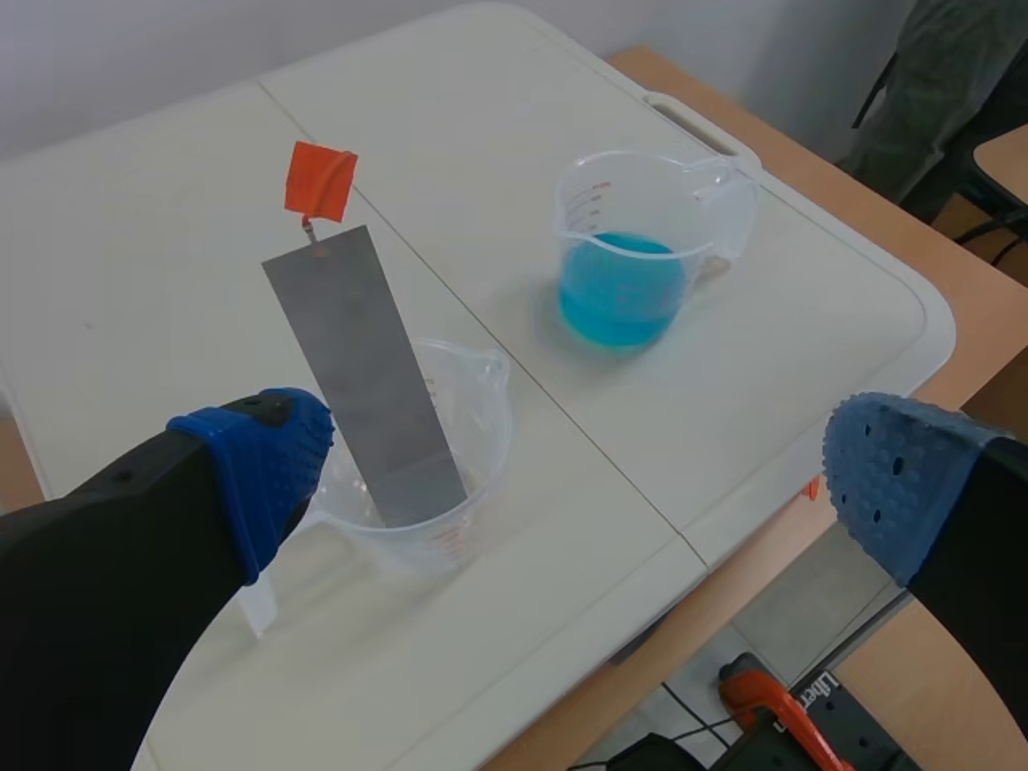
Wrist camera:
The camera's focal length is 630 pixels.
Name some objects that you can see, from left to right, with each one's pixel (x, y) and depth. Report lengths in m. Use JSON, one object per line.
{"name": "clear plastic measuring cup", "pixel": [466, 387], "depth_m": 0.286}
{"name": "blue liquid", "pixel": [612, 299], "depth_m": 0.350}
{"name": "clear plastic measuring cup", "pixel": [635, 232], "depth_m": 0.405}

